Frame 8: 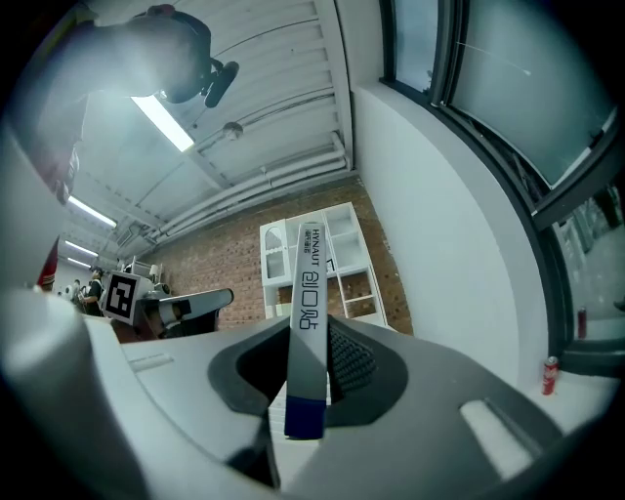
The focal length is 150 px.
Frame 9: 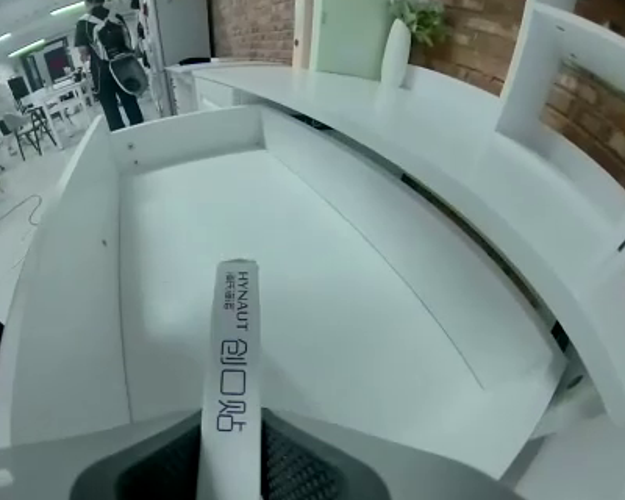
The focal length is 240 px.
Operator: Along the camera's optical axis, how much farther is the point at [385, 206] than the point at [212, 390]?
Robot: by 0.2m
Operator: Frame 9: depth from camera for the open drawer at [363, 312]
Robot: 0.2m or so.
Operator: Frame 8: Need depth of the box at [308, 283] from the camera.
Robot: Depth: 0.1m.
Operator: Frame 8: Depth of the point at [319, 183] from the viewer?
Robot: Looks like 2.0m.
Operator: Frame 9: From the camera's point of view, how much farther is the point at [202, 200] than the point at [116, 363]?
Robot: I'd say 0.2m.
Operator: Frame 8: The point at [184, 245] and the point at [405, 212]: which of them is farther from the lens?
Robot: The point at [184, 245] is more distant.
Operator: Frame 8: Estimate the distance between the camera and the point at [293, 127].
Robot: About 1.5m.
